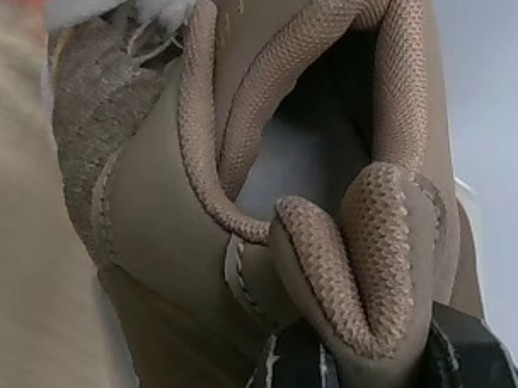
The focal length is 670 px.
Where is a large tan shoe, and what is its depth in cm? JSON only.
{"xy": [247, 70], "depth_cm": 10.5}
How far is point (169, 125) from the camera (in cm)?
10.3
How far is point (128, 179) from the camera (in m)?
0.104
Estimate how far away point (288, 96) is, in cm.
11.9
